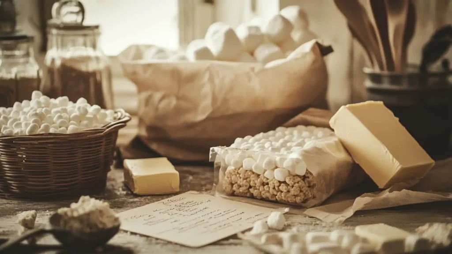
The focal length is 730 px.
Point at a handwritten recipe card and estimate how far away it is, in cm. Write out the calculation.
Pixel: (192, 218)
Opposite edges: (121, 221), (283, 212)
Size in pixels = sqrt((283 - 121)^2 + (221 - 212)^2) = 162 px
Actual size: about 15.8 cm
Depth = focal length * actual size / size in pixels = 730 * 15.8 / 162 = 71.2 cm
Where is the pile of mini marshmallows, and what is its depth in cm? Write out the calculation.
Pixel: (276, 146)
Opposite edges: (227, 164), (333, 134)
Size in pixels = sqrt((333 - 227)^2 + (164 - 134)^2) = 110 px
Actual size: about 11.7 cm
Depth = focal length * actual size / size in pixels = 730 * 11.7 / 110 = 77.6 cm
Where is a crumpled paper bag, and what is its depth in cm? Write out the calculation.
Pixel: (220, 98)
Opposite edges: (138, 110), (326, 84)
Size in pixels = sqrt((326 - 138)^2 + (110 - 84)^2) = 190 px
Actual size: about 23.2 cm
Depth = focal length * actual size / size in pixels = 730 * 23.2 / 190 = 89.1 cm
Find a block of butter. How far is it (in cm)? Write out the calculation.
Pixel: (380, 143)
Opposite edges: (339, 108), (420, 178)
Size in pixels = sqrt((420 - 339)^2 + (178 - 108)^2) = 107 px
Actual size: about 11.3 cm
Depth = focal length * actual size / size in pixels = 730 * 11.3 / 107 = 77.1 cm
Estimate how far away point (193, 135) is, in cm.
90.9
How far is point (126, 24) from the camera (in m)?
1.147
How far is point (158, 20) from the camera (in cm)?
115.1
